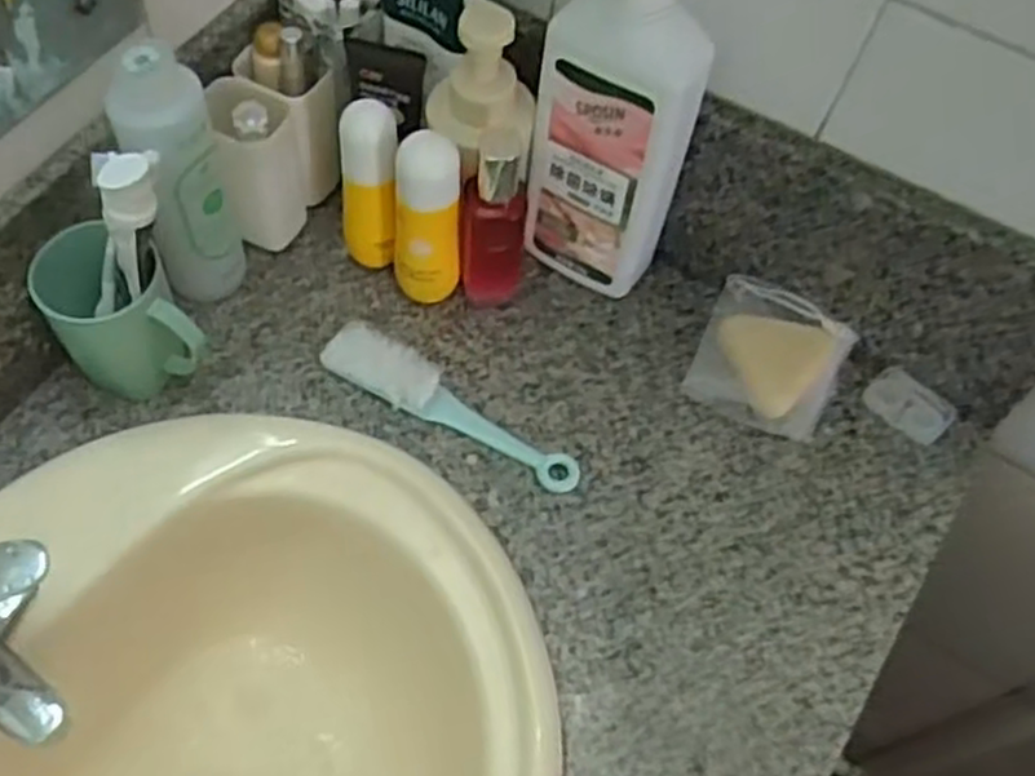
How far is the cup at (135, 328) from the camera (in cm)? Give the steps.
Edge pixels: (64, 228), (161, 390)
Real size across the line of sight ≈ 13.3 cm
Size in pixels = √((161 - 64)² + (390 - 228)²) = 189 px
Focal length ≈ 980 px
Depth = focal length · real size / size in pixels = 980 · 13.3 / 189 = 69.0 cm
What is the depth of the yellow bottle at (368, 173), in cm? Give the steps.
Edge pixels: (368, 98), (368, 269)
Real size across the line of sight ≈ 12.6 cm
Size in pixels = 269 - 98 = 171 px
Depth = focal length · real size / size in pixels = 980 · 12.6 / 171 = 72.2 cm
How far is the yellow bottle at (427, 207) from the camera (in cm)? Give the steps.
Edge pixels: (427, 129), (427, 305)
Real size across the line of sight ≈ 12.8 cm
Size in pixels = 305 - 129 = 176 px
Depth = focal length · real size / size in pixels = 980 · 12.8 / 176 = 71.3 cm
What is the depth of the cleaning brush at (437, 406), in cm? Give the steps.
Edge pixels: (330, 338), (580, 479)
Real size across the line of sight ≈ 20.8 cm
Size in pixels = √((580 - 330)² + (479 - 338)²) = 287 px
Depth = focal length · real size / size in pixels = 980 · 20.8 / 287 = 71.0 cm
